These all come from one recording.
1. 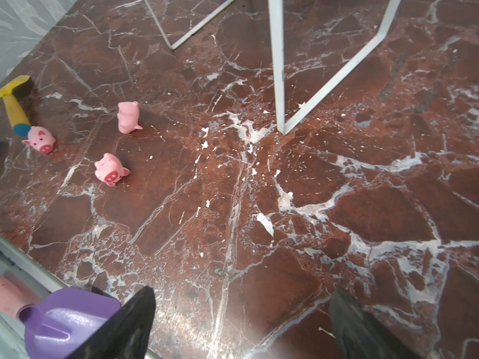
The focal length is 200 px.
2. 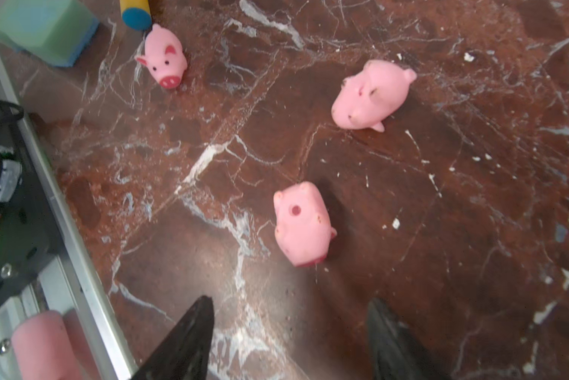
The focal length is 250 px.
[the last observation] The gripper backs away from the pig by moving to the left.
